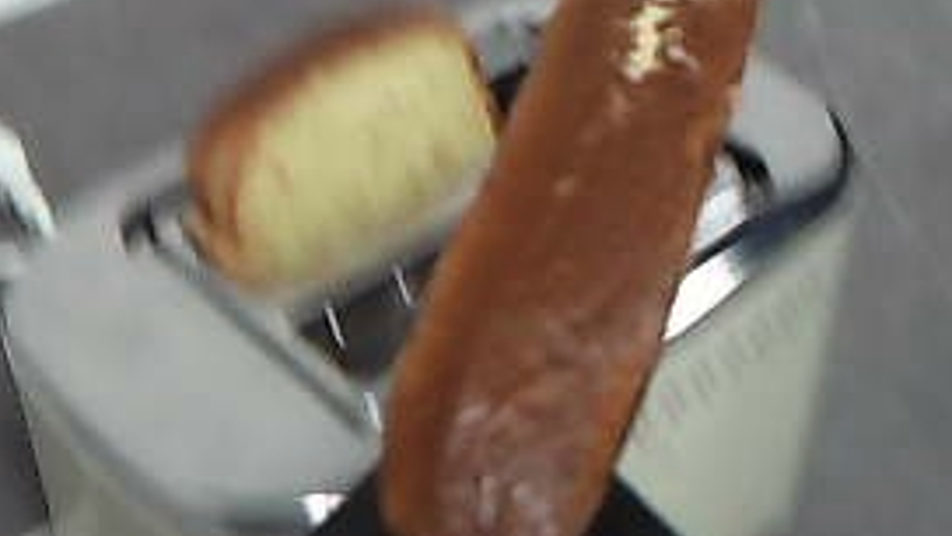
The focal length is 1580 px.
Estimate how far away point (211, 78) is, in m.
0.837
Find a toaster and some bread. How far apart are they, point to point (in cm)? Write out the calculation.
Toaster: at (169, 369), depth ≈ 42.2 cm
Bread: at (551, 383), depth ≈ 10.4 cm
Difference across the image ≈ 9.6 cm
Depth difference = 42.2 - 10.4 = 31.8 cm
Distance = √(difference across the image² + depth difference²) = √(9.6² + 31.8²) = 33.2 cm
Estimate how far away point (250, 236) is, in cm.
45.4
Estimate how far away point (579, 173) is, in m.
0.111
